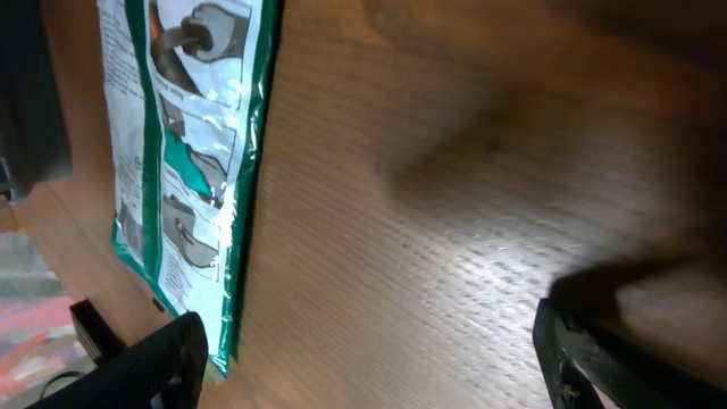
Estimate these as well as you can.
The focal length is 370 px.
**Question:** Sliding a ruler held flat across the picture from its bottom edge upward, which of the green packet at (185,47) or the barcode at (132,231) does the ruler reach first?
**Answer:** the barcode

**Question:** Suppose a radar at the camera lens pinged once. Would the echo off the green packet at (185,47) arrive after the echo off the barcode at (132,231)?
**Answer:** no

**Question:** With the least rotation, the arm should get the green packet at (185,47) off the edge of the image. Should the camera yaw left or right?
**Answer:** right

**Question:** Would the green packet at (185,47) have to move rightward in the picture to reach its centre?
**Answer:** yes

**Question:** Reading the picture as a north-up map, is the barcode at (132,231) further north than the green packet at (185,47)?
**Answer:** no

